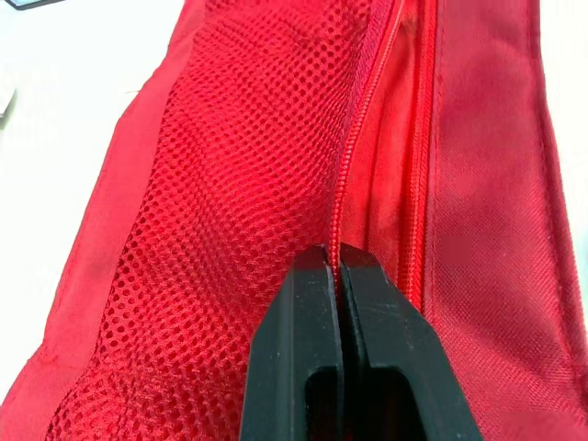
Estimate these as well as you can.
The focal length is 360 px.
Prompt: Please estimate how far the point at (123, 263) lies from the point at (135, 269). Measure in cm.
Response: Close to 0.8 cm.

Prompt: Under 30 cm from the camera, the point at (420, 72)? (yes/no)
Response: yes

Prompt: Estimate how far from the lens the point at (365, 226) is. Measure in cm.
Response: Roughly 11.0 cm from the viewpoint.

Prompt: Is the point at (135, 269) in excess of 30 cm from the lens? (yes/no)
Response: no

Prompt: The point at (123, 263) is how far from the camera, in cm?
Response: Depth: 12.3 cm.

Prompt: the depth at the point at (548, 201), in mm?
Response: 100 mm or so.

